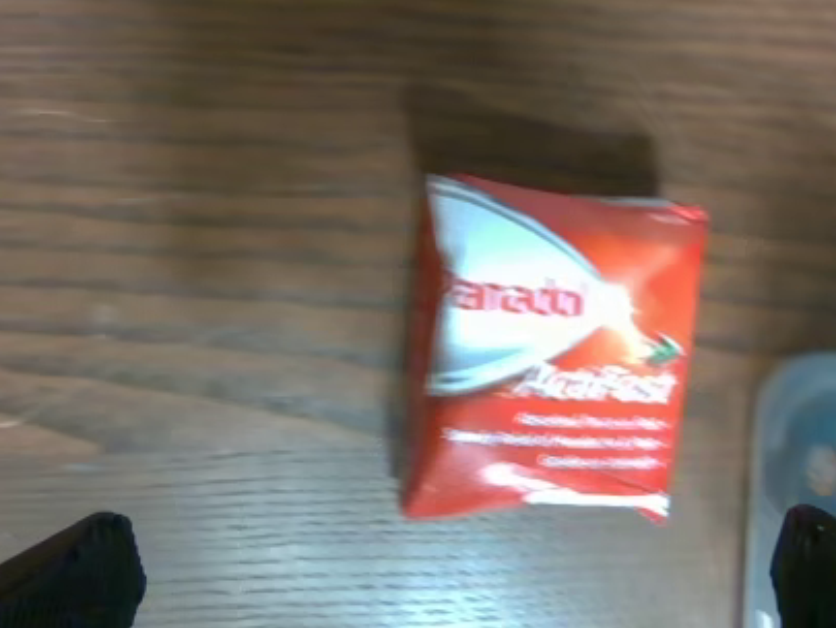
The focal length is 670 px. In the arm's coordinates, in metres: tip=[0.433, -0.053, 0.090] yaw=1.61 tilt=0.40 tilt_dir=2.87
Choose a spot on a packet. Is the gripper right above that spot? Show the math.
Packet: pixel (550, 350)
Spot straight below the gripper: (390, 398)
Gap right in the picture ≈ 0.035 m
Gap up in the picture ≈ 0.019 m
Picture right, in the arm's axes = (cos(yaw), sin(yaw)) = (cos(1.61), sin(1.61)) = (-0.039, 0.999)
Picture up, in the arm's axes = (-sin(yaw), cos(yaw)) = (-0.999, -0.039)
Move = gap right × picture right + gap up × picture up = 0.035 × (-0.039, 0.999) + 0.019 × (-0.999, -0.039) = (-0.020, 0.034) m
Target = tip + move = (0.433, -0.053) + (-0.020, 0.034) = (0.413, -0.019) m
Length of the move = √((-0.020)² + 0.034²) = 0.039 m
Lined up (within 0.02 m)? 0.039 ≥ 0.02, so no
